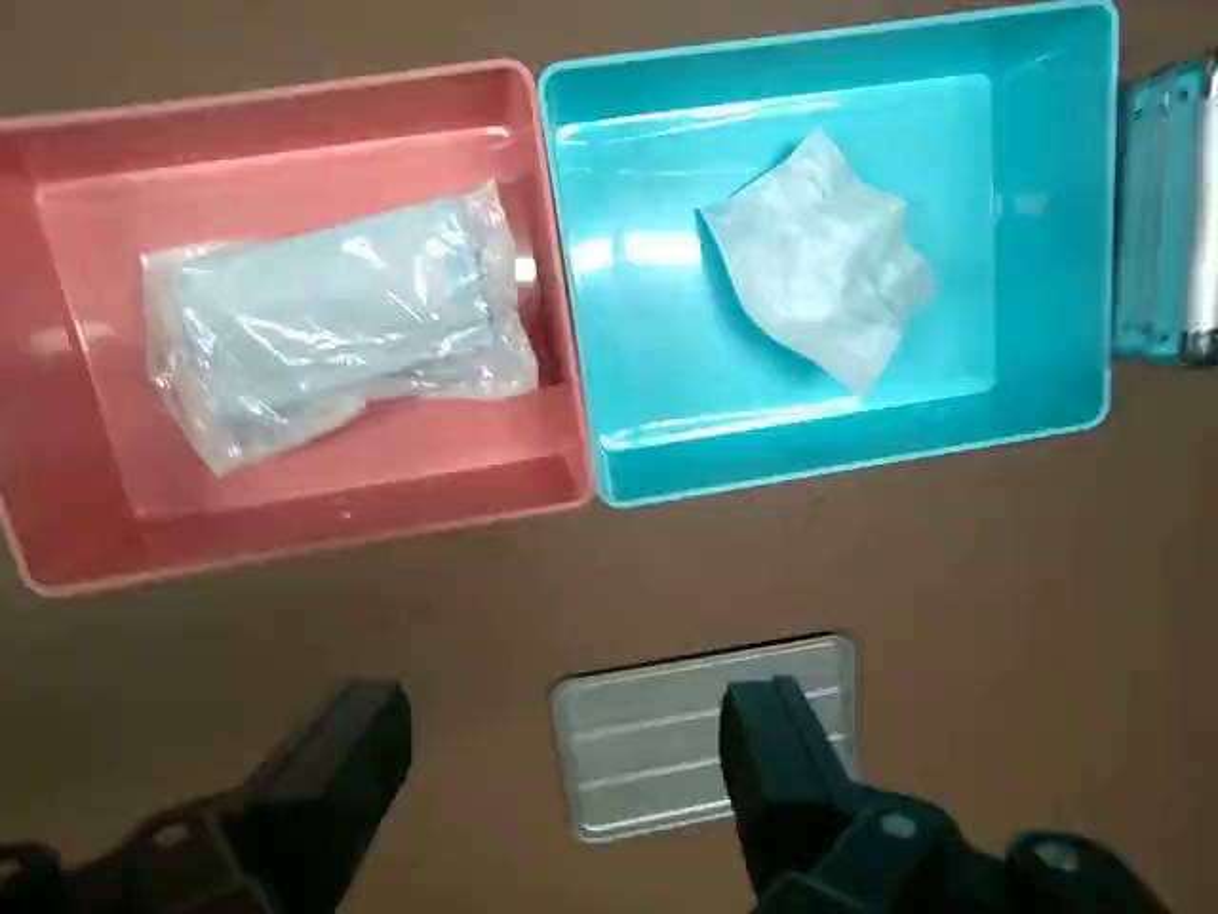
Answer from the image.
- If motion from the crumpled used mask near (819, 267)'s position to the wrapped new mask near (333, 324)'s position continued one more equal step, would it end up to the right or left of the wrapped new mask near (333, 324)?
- Left.
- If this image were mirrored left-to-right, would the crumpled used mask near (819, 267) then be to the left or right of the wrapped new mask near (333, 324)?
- Left.
